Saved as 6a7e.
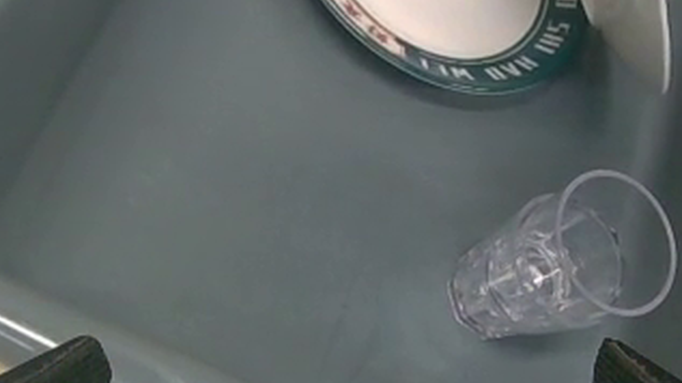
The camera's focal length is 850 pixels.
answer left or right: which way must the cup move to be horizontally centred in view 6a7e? left
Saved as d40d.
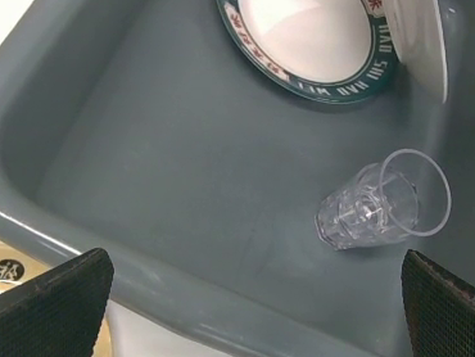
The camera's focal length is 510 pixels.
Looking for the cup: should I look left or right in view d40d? right
